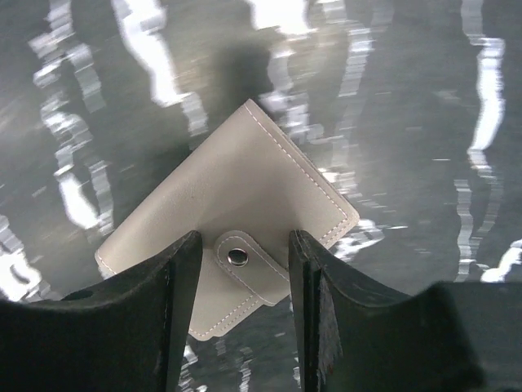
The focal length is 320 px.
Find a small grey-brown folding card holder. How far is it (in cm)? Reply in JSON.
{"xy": [247, 188], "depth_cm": 14.2}
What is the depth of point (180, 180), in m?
0.14
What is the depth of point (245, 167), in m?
0.14
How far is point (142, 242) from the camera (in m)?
0.15
